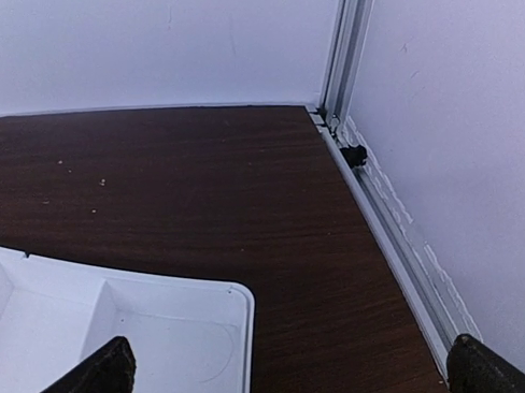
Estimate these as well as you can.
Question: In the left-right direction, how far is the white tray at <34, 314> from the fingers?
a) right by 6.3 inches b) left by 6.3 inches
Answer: b

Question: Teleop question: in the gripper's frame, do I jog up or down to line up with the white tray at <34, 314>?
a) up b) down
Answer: b

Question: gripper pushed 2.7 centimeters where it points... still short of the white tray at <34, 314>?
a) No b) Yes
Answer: b

